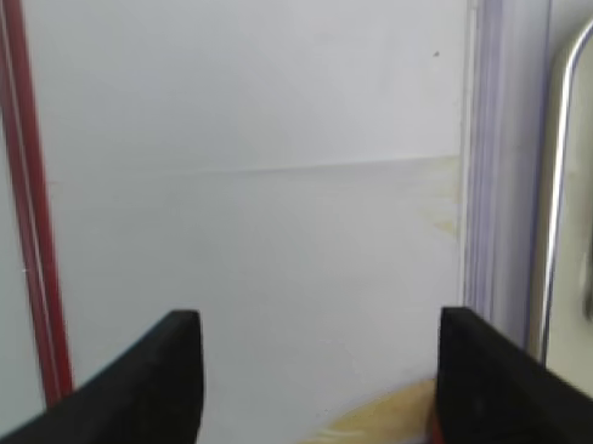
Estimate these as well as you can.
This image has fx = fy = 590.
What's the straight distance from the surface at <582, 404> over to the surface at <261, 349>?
16.8 centimetres
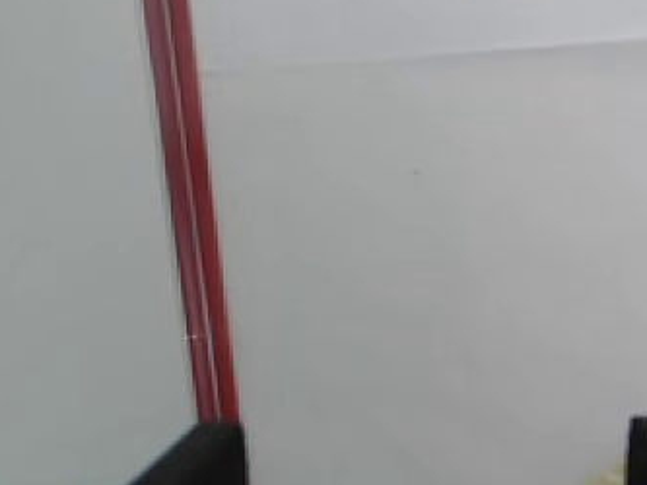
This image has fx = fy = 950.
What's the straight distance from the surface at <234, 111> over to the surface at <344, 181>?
3.1 centimetres
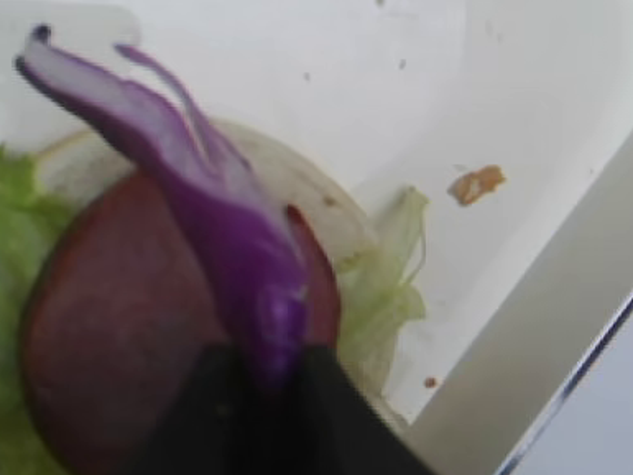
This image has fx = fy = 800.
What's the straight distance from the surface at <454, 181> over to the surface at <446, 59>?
2.7 centimetres
